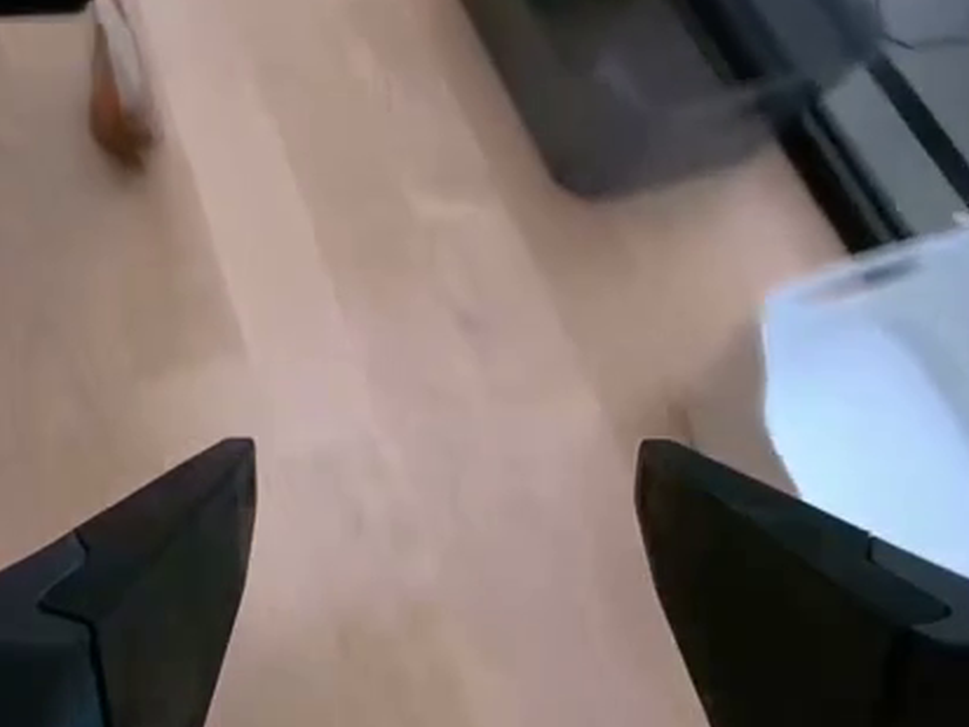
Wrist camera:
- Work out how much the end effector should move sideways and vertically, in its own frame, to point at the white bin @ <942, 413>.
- 0.246 m right, 0.097 m down.
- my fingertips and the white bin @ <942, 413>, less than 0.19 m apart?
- No.
